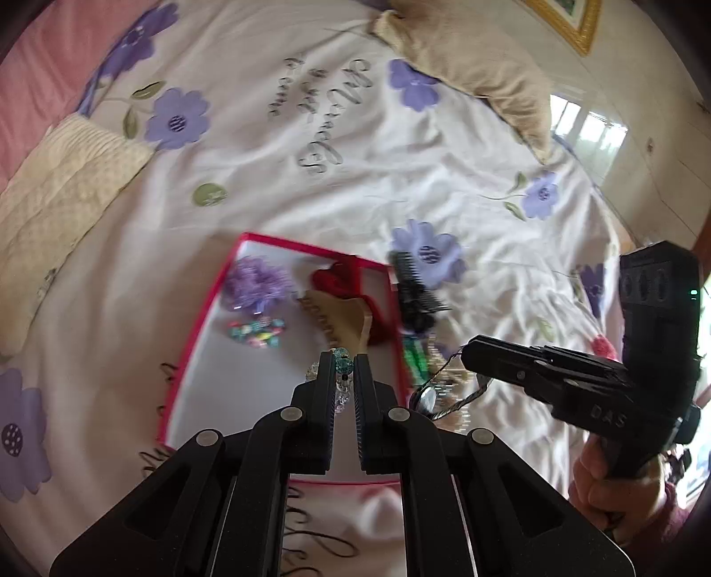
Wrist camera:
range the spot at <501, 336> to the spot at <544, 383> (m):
0.336
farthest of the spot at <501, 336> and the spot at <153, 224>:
spot at <501, 336>
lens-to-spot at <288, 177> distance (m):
0.453
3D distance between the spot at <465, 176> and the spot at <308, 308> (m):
0.502
